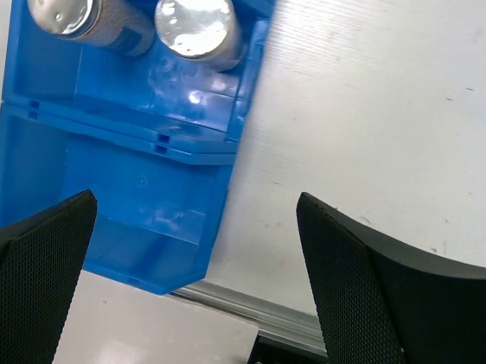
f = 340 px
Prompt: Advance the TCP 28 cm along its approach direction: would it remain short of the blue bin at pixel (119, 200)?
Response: No.

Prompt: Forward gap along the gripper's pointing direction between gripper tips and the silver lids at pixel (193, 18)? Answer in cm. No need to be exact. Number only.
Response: 16

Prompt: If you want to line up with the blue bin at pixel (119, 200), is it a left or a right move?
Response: left

